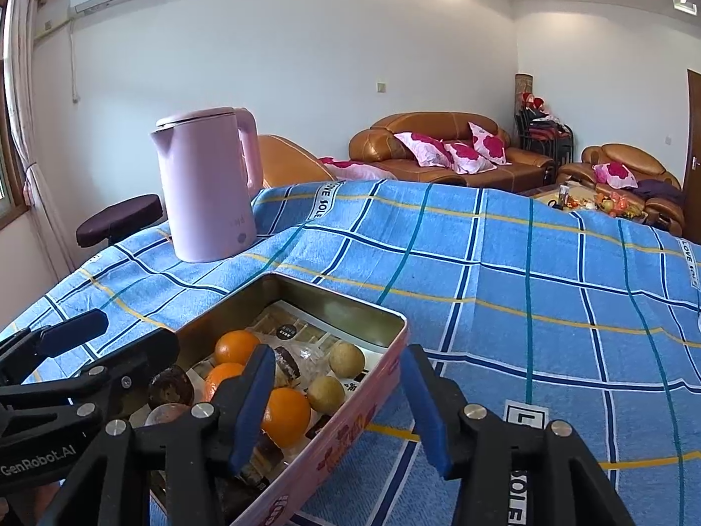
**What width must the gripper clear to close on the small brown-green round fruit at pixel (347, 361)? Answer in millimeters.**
26

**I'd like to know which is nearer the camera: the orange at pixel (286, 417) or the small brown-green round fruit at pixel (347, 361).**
orange

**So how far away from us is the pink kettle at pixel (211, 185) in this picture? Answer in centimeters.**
37.9

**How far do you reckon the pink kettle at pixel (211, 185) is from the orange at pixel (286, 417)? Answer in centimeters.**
32.3

